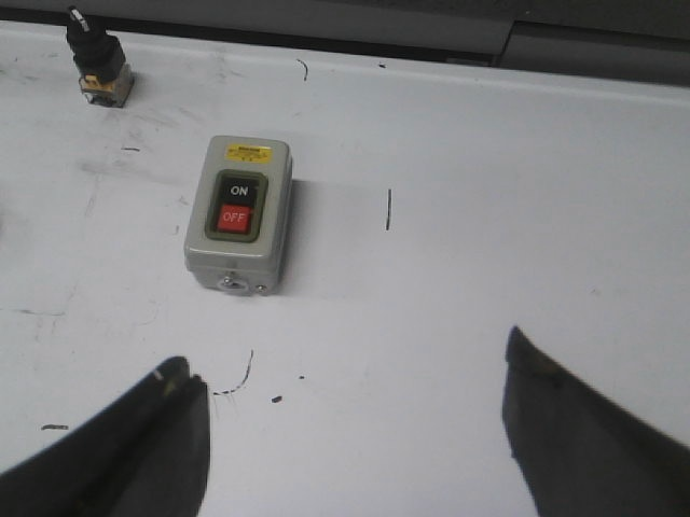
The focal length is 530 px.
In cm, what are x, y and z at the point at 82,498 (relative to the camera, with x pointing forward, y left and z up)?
(6.7, 3.3, -3.2)

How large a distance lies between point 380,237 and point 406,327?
2.83 inches

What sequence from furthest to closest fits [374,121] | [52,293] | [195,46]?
[195,46] → [374,121] → [52,293]

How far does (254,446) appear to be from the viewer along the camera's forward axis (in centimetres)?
31.4

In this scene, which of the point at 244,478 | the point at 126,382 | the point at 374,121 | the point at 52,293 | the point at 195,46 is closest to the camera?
the point at 244,478

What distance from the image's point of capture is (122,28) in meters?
0.485

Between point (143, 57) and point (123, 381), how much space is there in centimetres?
28.7

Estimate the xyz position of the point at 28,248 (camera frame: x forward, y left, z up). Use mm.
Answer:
(371, 217, -2)

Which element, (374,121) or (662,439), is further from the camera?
(374,121)

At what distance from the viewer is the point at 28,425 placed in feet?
1.029

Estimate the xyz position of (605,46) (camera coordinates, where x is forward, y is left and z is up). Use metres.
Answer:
(0.461, -0.227, 0.171)

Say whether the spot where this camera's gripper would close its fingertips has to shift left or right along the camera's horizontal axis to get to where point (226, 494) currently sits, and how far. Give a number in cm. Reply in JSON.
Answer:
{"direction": "left", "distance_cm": 6.8}

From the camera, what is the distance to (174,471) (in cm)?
9.8

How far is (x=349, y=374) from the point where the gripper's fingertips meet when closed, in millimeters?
227

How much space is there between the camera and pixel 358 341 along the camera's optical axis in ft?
1.145

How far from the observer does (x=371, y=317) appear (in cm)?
35.9

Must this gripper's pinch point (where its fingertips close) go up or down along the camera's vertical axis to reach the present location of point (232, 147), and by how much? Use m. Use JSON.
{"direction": "up", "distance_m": 0.099}

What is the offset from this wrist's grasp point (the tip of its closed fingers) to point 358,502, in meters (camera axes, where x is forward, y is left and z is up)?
(0.186, -0.006, -0.113)

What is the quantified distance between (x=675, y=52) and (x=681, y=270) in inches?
7.93

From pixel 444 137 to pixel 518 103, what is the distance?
0.259 ft

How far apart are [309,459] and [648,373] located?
225mm

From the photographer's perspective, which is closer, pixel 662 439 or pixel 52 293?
pixel 662 439

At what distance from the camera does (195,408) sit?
0.110m

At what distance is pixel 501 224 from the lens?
402 mm

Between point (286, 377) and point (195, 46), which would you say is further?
point (195, 46)

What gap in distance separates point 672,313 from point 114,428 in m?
0.391

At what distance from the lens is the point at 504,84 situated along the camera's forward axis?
47.5cm
